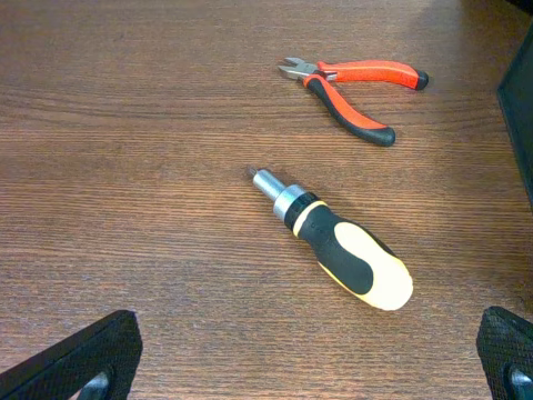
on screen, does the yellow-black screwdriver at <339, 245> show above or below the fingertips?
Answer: Above
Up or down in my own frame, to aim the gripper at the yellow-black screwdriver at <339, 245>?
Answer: Down
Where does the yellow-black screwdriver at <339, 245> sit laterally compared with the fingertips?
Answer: Right: 0.6 inches
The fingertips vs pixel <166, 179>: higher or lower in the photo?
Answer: Lower
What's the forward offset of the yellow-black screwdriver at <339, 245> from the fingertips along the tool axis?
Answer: 3.1 inches
